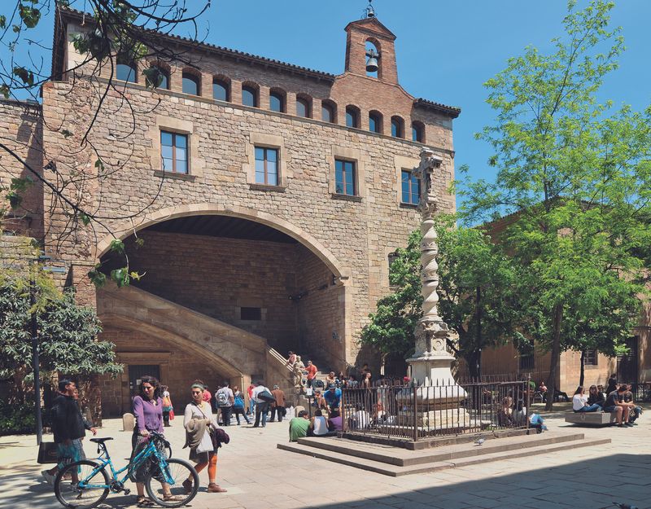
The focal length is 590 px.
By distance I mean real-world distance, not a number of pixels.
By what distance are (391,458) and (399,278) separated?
554 inches

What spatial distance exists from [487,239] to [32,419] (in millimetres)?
16158

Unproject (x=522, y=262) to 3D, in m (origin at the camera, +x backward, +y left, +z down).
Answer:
(-19.94, -6.62, 0.27)

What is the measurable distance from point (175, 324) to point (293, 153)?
8404 millimetres

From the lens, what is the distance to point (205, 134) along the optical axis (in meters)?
22.8

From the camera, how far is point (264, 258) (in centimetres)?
2919

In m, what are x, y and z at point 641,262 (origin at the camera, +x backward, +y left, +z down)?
(-18.16, -9.69, 0.25)

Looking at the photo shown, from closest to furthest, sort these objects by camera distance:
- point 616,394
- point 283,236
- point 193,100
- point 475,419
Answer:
1. point 475,419
2. point 616,394
3. point 193,100
4. point 283,236

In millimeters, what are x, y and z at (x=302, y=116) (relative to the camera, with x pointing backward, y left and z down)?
(-25234, 988, -5860)

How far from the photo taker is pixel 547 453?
34.9 feet

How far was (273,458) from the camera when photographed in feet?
37.1

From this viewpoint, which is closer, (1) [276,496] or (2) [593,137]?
(1) [276,496]

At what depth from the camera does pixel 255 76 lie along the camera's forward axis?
2425cm

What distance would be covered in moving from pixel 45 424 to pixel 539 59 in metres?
19.7

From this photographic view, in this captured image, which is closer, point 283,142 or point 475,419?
point 475,419

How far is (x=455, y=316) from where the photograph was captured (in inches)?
861

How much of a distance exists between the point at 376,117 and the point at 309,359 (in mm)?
11501

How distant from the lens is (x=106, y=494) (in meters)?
7.27

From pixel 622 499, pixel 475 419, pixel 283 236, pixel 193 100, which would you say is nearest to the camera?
pixel 622 499

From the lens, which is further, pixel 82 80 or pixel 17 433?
pixel 82 80

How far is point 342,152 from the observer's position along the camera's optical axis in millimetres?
25875

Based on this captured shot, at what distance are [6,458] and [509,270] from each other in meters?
14.8

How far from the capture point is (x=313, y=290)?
27859mm
